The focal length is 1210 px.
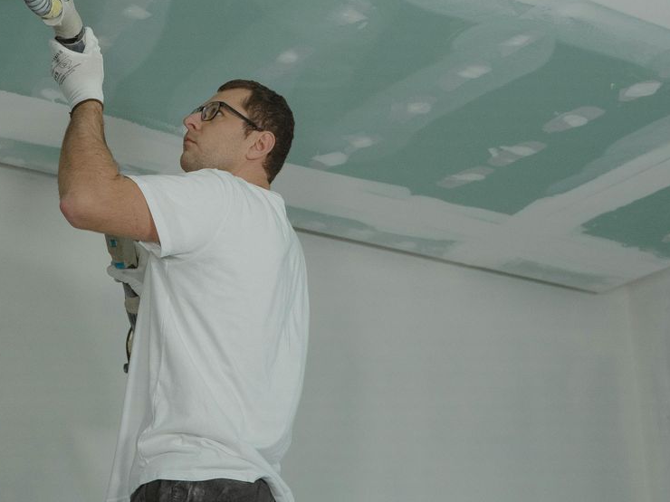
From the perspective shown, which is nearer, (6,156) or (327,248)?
(6,156)

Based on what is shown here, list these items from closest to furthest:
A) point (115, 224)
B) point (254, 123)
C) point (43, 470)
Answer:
point (115, 224) → point (254, 123) → point (43, 470)

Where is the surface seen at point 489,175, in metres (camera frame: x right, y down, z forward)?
(0.45, -0.22, 3.56)

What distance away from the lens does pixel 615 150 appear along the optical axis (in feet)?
11.3

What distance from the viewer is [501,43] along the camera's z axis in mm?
2860

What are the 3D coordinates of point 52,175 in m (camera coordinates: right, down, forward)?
(-0.82, -0.22, 3.46)

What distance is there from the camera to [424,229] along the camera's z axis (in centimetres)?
395

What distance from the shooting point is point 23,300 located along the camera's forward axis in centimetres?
330

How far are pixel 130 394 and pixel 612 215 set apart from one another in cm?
222

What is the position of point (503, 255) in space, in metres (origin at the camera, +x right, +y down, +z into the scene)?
(0.57, 0.01, 4.20)

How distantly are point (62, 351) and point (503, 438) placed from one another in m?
1.59

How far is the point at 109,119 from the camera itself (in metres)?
3.17

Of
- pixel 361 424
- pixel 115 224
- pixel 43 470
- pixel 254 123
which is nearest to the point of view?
pixel 115 224

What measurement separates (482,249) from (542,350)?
487mm

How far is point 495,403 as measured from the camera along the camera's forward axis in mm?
4178

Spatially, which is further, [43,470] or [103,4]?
[43,470]

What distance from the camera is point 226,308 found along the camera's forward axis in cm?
210

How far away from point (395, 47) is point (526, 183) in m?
0.92

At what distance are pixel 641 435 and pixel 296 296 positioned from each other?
8.14 ft

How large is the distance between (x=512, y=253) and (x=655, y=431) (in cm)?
86

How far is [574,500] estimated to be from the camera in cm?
422

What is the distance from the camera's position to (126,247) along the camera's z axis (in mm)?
2274
